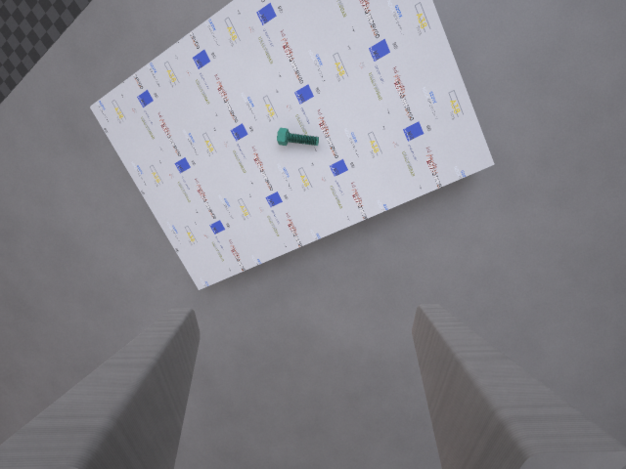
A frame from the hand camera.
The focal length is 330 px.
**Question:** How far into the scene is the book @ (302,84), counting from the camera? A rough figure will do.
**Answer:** Close to 21 cm.

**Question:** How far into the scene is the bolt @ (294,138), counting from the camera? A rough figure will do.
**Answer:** Close to 21 cm.

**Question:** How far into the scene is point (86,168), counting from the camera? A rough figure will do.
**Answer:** Close to 29 cm.

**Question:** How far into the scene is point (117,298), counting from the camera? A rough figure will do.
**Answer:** Close to 32 cm.

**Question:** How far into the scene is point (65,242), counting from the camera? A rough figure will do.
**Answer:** Close to 32 cm.

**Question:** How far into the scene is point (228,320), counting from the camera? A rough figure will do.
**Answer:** Close to 31 cm.

